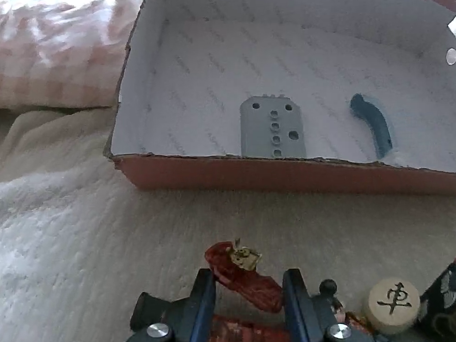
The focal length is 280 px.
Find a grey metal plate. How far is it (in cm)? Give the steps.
Location: (270, 119)
Endpoints: (241, 127), (302, 127)
Size in the image = 302 - 241 = 61 px
Actual size ≈ 4.3 cm
Depth = focal length * actual size / size in the image = 280 * 4.3 / 61 = 19.7 cm
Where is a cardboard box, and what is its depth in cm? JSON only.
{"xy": [237, 20], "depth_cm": 22.1}
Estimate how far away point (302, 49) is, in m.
0.220
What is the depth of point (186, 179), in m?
0.158
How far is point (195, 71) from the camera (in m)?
0.202
